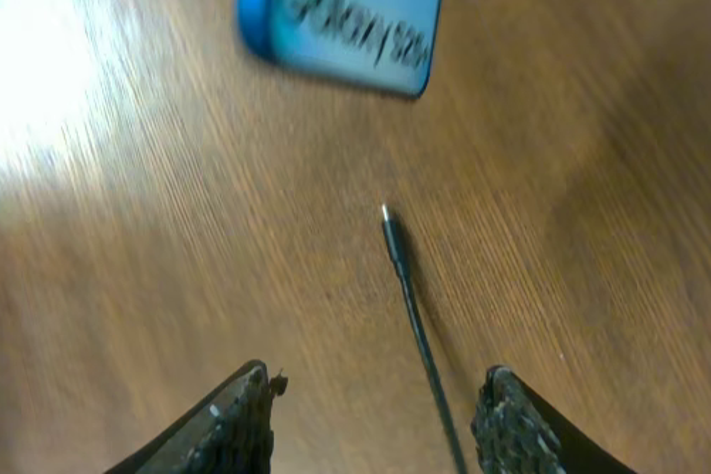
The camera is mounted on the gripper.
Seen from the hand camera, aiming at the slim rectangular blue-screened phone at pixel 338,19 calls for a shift up.
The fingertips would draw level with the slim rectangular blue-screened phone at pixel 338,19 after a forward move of 31 millimeters.
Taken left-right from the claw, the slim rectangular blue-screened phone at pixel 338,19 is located 9 millimeters left.
